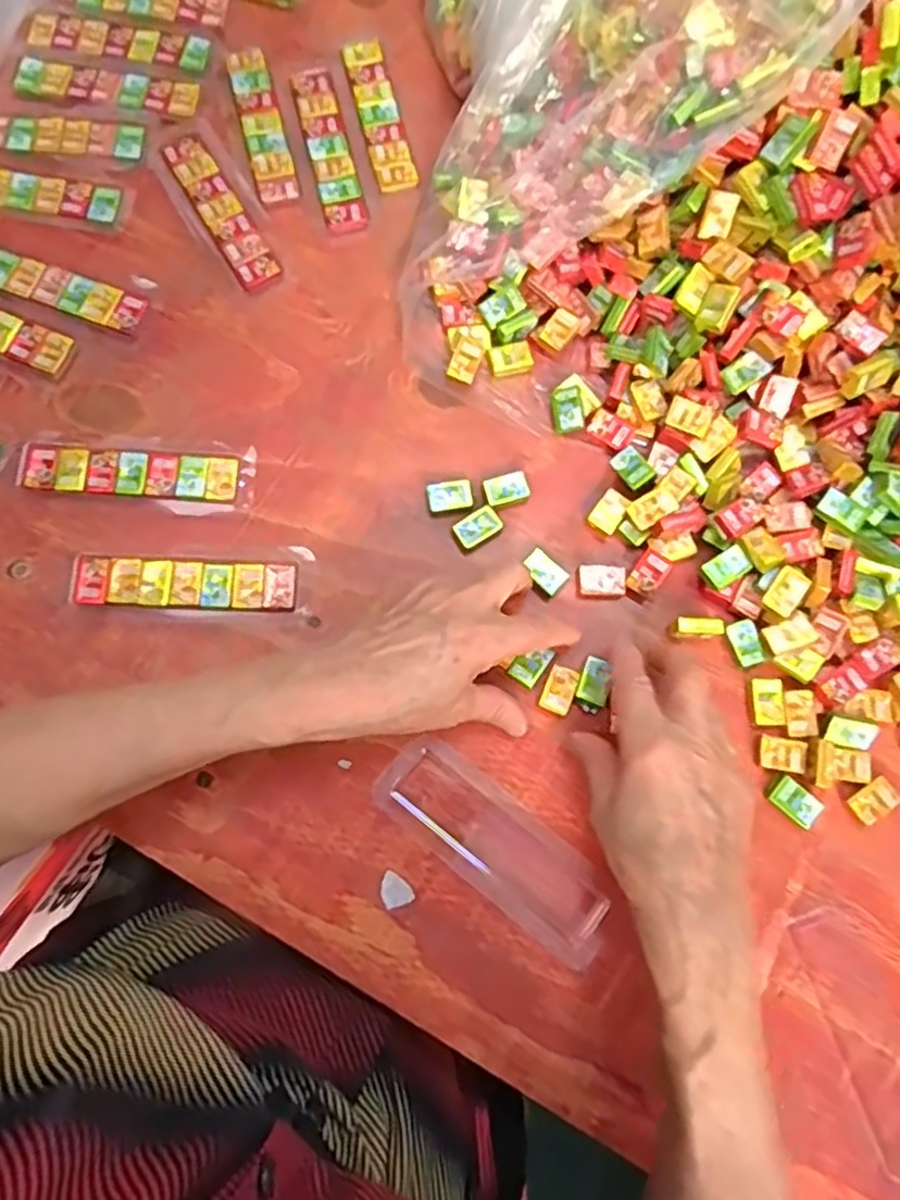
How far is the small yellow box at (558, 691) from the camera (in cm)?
39.2
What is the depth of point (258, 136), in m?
0.466
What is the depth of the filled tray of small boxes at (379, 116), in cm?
47.2
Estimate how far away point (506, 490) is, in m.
0.415
